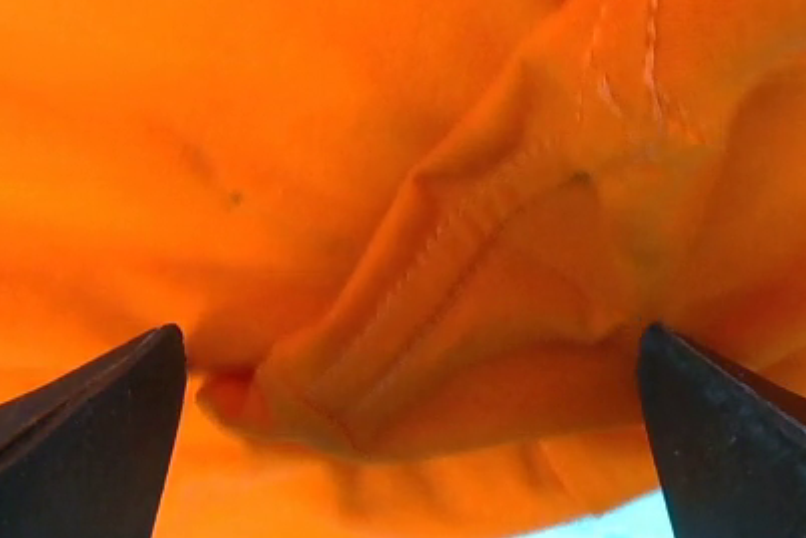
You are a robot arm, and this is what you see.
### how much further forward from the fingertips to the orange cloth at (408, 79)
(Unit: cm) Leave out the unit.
2.5

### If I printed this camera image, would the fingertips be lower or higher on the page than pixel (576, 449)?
Higher.

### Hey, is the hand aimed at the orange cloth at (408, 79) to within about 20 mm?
No.

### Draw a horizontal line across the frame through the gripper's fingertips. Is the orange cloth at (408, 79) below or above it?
Above.

